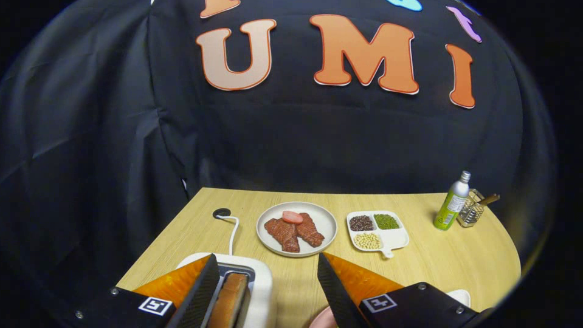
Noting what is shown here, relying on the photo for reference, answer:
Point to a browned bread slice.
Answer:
[227, 309]

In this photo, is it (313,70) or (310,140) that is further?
(310,140)

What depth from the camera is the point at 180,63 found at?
0.603m

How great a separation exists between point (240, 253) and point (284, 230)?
0.385ft

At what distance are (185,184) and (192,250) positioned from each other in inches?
21.50

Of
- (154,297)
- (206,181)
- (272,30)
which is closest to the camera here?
(154,297)

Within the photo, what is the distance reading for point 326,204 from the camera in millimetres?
583

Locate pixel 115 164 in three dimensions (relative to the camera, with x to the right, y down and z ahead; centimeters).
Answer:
(-62.8, -1.3, 51.3)

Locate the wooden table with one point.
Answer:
(439,259)

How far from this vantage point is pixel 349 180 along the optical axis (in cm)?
72.4

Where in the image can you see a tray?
(461,296)

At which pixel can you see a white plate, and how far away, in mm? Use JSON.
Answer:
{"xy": [324, 223], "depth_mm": 487}

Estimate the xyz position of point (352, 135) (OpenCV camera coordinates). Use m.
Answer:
(0.208, -0.111, 0.653)

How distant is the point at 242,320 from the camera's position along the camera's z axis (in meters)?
0.121

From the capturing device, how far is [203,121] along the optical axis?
0.746m

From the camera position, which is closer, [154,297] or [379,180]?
[154,297]

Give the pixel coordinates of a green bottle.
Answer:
(452,201)

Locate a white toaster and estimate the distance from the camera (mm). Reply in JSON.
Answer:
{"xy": [260, 307], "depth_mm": 140}

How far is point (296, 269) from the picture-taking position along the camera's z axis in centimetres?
35.1

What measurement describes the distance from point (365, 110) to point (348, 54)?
219mm

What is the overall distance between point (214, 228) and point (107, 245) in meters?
0.537

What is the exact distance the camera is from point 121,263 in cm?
50.2

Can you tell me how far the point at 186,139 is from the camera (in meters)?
0.772
